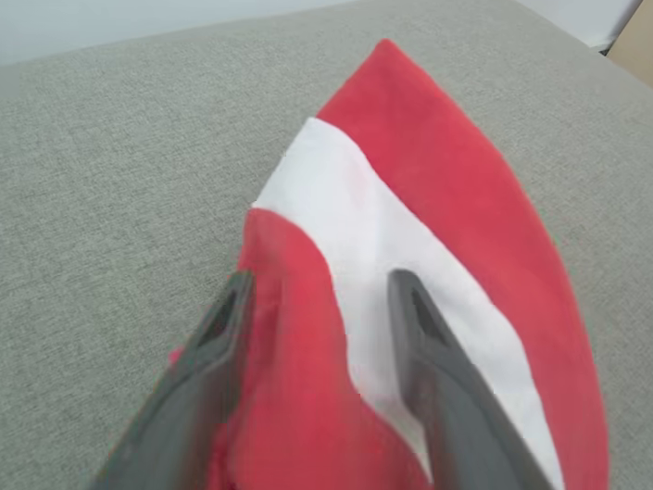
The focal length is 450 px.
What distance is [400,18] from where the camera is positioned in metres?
0.403

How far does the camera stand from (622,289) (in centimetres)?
24.0

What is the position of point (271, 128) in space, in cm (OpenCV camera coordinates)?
(-3.0, -6.5, 25.6)

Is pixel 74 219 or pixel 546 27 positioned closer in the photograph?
pixel 74 219

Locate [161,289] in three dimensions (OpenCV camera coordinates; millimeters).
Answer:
(-66, 18, 177)

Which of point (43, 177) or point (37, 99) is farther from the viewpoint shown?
point (37, 99)

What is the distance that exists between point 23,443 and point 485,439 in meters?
0.141

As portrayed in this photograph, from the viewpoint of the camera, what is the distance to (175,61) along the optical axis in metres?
0.291

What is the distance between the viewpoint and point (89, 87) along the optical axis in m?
0.258

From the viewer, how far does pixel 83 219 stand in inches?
7.56

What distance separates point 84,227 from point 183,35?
189 millimetres

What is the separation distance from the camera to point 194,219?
0.667 feet

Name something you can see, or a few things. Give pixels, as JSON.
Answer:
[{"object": "garment", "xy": [436, 152]}]

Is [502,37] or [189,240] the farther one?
[502,37]

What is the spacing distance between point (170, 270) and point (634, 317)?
0.230 metres

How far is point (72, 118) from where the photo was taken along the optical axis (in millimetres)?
236

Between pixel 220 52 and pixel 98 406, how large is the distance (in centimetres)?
24.3

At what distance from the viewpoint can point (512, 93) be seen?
1.133 ft
